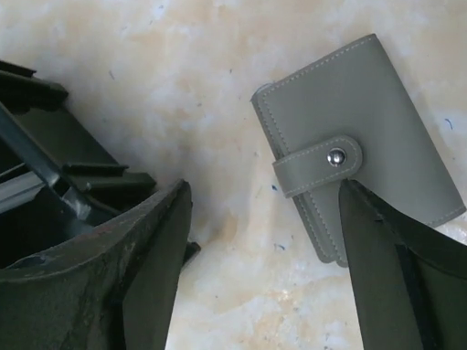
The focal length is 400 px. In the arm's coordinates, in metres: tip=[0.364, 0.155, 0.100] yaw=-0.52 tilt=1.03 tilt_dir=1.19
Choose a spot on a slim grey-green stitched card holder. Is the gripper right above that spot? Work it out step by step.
Slim grey-green stitched card holder: at (365, 117)
Where the gripper would land: (295, 189)
Error right in the image ≈ 0.036 m
Error up in the image ≈ 0.037 m
Image right, in the arm's axes = (cos(yaw), sin(yaw)) = (cos(-0.52), sin(-0.52)) = (0.868, -0.497)
Image up, in the arm's axes = (-sin(yaw), cos(yaw)) = (0.497, 0.868)
Move = error right × image right + error up × image up = 0.036 × (0.868, -0.497) + 0.037 × (0.497, 0.868) = (0.050, 0.014) m
Goal = tip + move = (0.364, 0.155) + (0.050, 0.014) = (0.414, 0.169) m
Distance to move = √(0.050² + 0.014²) = 0.052 m
Lined up (within 0.02 m)? 0.052 ≥ 0.02, so no
